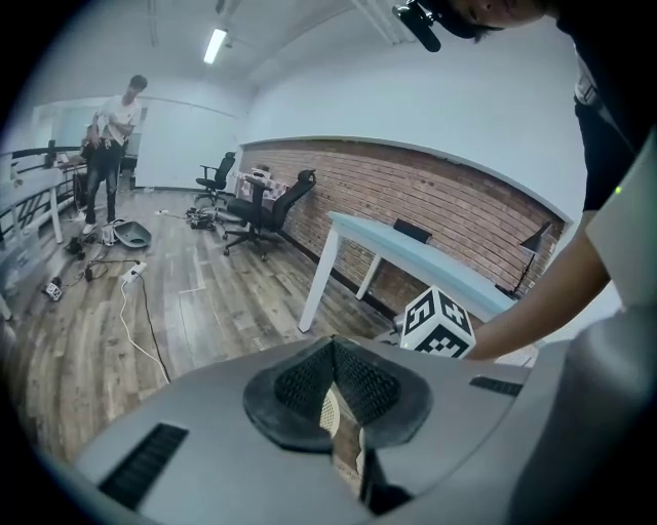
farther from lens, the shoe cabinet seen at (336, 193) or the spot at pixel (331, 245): Not in the image
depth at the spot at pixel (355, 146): 1388mm
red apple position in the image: Not found
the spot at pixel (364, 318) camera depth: 1271mm
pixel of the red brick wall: (411, 190)
